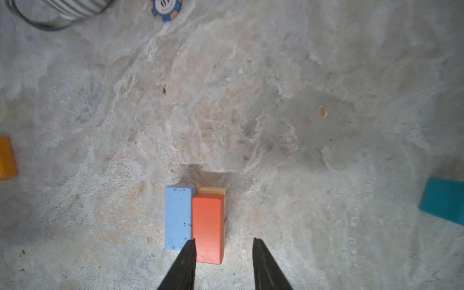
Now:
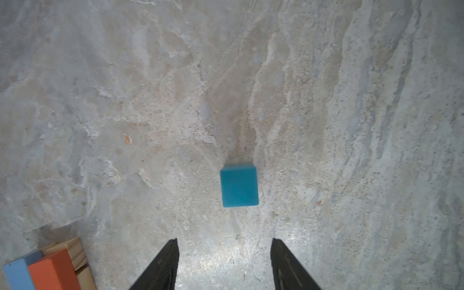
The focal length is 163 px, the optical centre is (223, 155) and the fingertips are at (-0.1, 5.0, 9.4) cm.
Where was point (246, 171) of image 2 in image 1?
out of view
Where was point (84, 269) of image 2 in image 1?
[225, 221]
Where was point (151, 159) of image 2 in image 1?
[341, 141]
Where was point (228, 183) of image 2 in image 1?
out of view
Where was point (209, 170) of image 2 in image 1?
[408, 176]
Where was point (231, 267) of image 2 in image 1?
[391, 283]
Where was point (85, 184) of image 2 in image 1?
[255, 140]
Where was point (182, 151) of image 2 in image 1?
[383, 146]
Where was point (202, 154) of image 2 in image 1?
[406, 156]
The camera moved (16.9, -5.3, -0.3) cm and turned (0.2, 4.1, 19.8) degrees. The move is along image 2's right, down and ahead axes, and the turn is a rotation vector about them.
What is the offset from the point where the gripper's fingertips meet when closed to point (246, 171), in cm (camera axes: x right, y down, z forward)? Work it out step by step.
Same point in image 1: out of view, so can't triangulate
Estimated depth ≈ 13.1 cm
Right of the camera = (x - centre x) × depth / focal length = (246 - 223) × 13.1 / 163 = 1.8 cm
Down from the camera = (y - centre y) × depth / focal length = (171 - 155) × 13.1 / 163 = 1.3 cm
Offset = (right, down, depth) - fingertips = (1.8, 1.3, 13.1) - (-0.1, 5.0, 9.4) = (1.9, -3.7, 3.7) cm
Between the fingers? no
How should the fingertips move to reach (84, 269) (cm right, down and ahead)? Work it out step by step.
Same point in image 1: (225, 221)
Lens distortion: small
Without the rotation = (225, 221) rotated by (-0.2, -4.1, -19.8) degrees = (236, 219)
Shift in x = 236 - 84 = 152 px
Pixels from centre = 236 - 223 = 13 px
Depth = (focal length × move right - pixels from centre × move ahead) / shift = (163 × 16.9 - 13 × (-0.3)) / 152 = (2754.7 - (-3.9)) / 152 = 2758.6 / 152 = 18.1 cm
Right of the camera ≈ -15.6 cm
Down from the camera ≈ 11.8 cm
Offset = (right, down, depth) - fingertips = (-15.6, 11.8, 18.1) - (-0.1, 5.0, 9.4) = (-15.5, 6.8, 8.7) cm
Between the fingers? no
